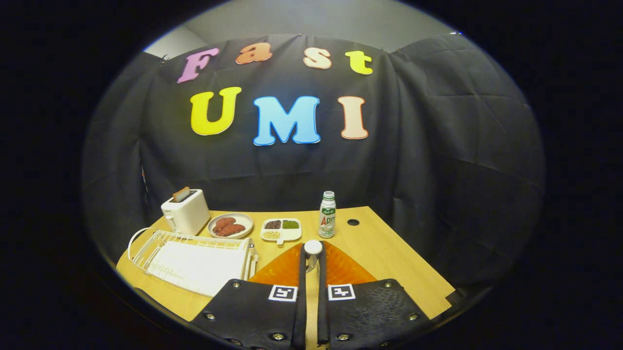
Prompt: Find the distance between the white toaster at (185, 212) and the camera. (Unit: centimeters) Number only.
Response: 43.2

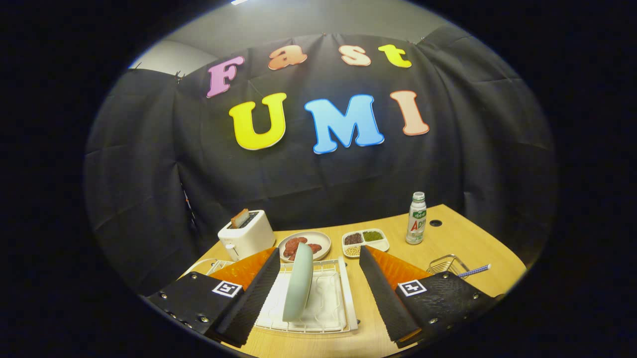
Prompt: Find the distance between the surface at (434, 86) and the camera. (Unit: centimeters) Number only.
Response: 65.5

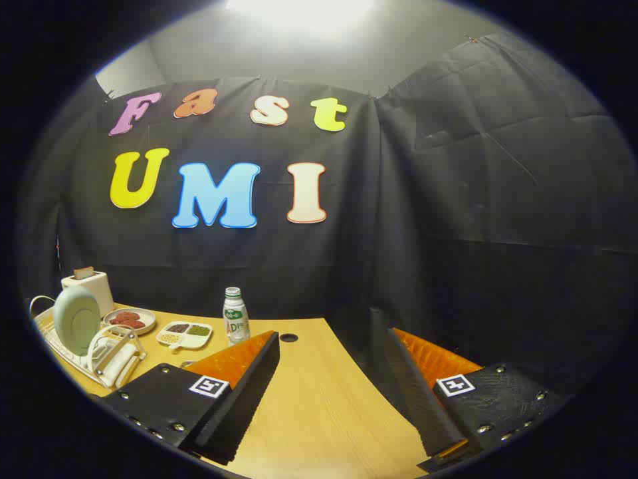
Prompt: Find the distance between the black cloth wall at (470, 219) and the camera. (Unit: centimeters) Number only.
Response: 54.1

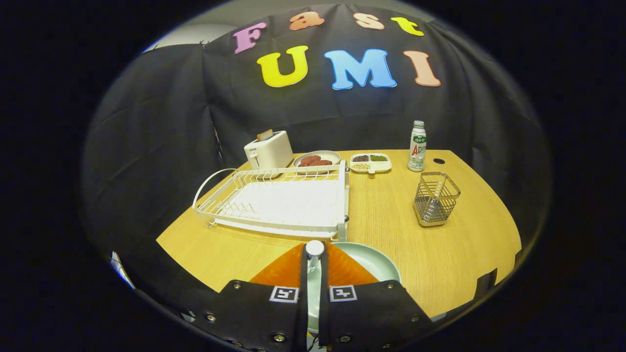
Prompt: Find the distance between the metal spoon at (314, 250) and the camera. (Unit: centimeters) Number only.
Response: 11.8

